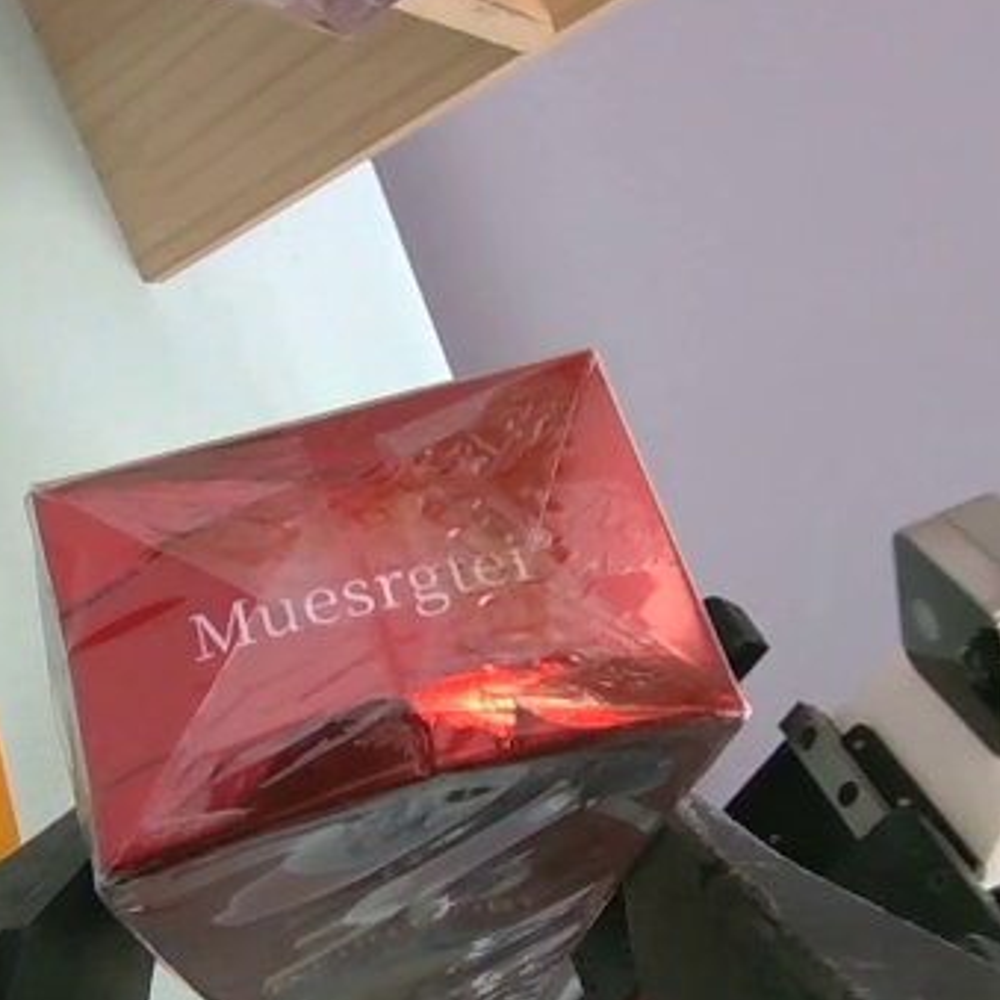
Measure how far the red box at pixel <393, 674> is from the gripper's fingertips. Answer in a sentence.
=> Measured at the fingertips, my distance to the red box at pixel <393, 674> is 5.6 cm.
